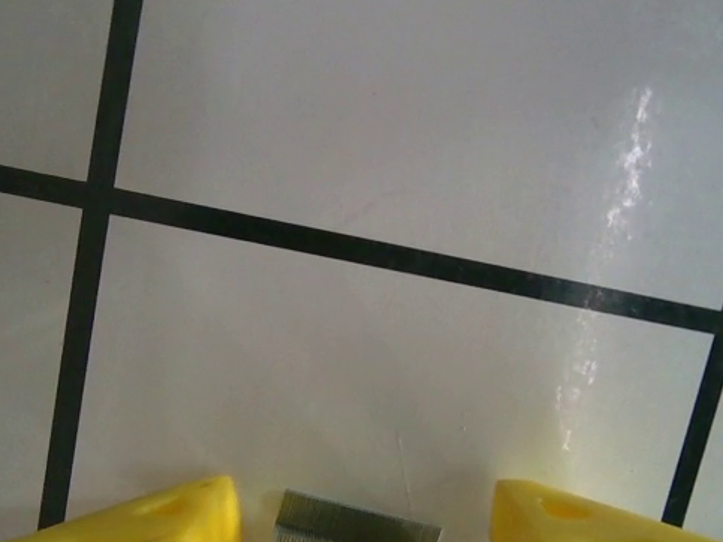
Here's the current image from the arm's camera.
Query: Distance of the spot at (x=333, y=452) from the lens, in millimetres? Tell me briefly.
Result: The spot at (x=333, y=452) is at a depth of 93 millimeters.
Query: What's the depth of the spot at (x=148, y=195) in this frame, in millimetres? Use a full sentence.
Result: The camera is separated from the spot at (x=148, y=195) by 87 millimeters.
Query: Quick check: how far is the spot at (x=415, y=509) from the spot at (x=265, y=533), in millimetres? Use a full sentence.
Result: The direct distance between the spot at (x=415, y=509) and the spot at (x=265, y=533) works out to 25 millimeters.
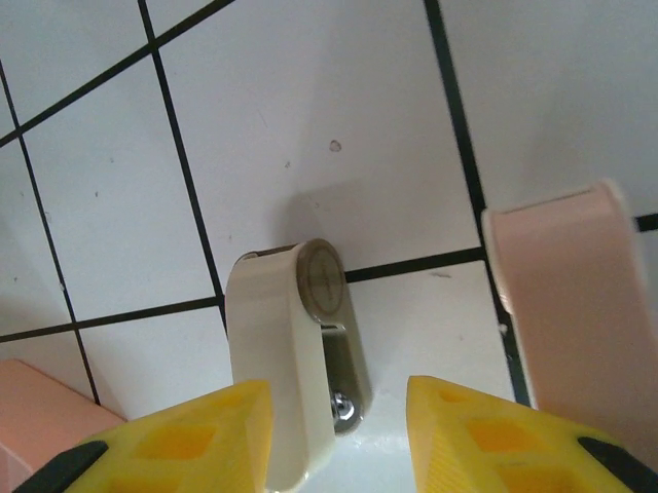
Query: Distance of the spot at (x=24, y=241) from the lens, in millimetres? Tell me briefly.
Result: The spot at (x=24, y=241) is at a depth of 212 millimeters.
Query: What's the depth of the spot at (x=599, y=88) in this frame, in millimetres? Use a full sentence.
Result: The camera is separated from the spot at (x=599, y=88) by 95 millimeters.
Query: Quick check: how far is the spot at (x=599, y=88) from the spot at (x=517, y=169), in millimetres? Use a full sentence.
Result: The direct distance between the spot at (x=599, y=88) and the spot at (x=517, y=169) works out to 25 millimeters.
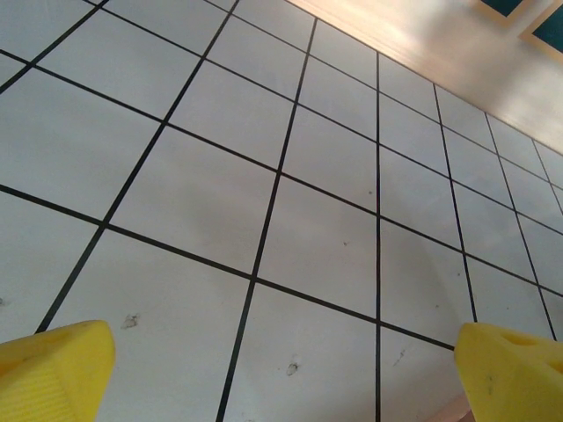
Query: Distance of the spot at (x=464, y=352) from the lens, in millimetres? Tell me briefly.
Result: The spot at (x=464, y=352) is at a depth of 89 millimeters.
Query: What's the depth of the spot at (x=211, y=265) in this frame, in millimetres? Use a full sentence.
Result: The camera is separated from the spot at (x=211, y=265) by 226 millimeters.
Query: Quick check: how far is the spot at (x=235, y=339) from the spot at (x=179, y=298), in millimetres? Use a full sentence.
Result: The direct distance between the spot at (x=235, y=339) and the spot at (x=179, y=298) works out to 41 millimeters.
